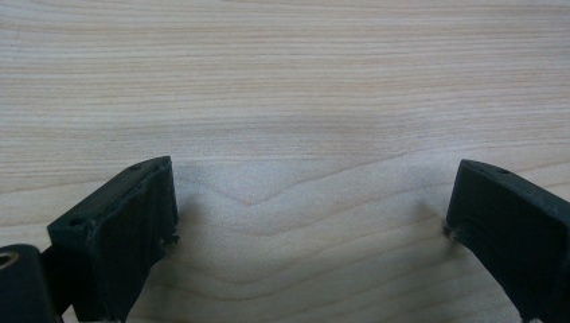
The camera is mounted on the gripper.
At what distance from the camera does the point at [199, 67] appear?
0.130 meters.
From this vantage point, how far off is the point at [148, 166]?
0.079 meters.
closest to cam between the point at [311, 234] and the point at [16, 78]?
The point at [311, 234].
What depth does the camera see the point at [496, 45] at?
0.137 meters.
